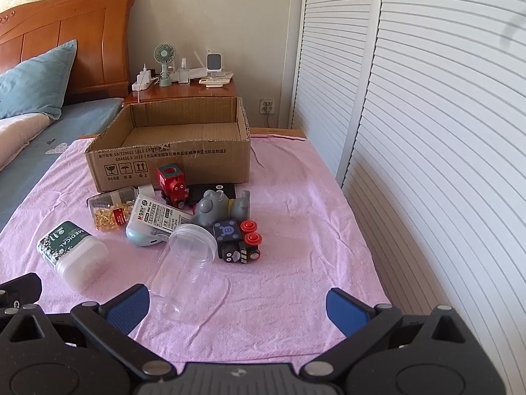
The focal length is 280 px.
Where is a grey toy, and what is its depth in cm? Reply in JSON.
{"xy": [214, 208], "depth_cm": 33.0}
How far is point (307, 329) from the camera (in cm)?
25.2
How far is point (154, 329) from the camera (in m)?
0.248
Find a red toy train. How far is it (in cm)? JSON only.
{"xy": [170, 177], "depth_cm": 36.1}
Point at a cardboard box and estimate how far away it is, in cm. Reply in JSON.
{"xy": [138, 138], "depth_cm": 53.7}
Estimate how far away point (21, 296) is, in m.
0.117
